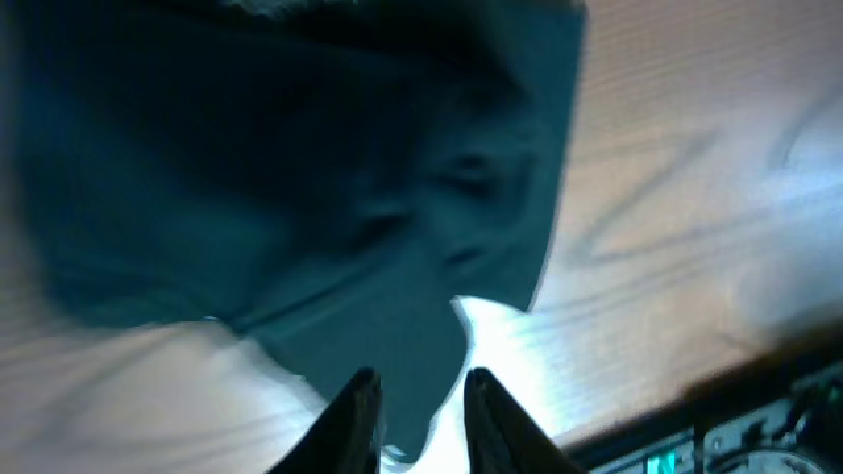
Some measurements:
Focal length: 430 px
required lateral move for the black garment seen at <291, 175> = left
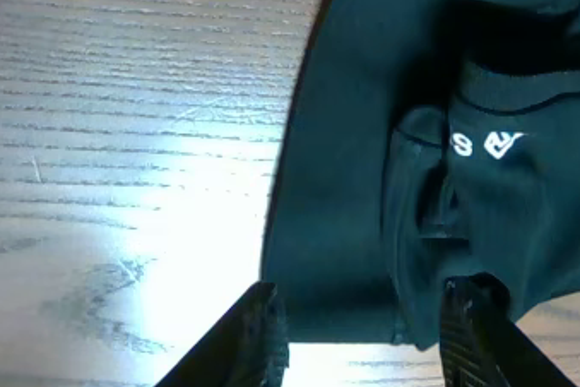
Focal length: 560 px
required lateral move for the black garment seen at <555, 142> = right
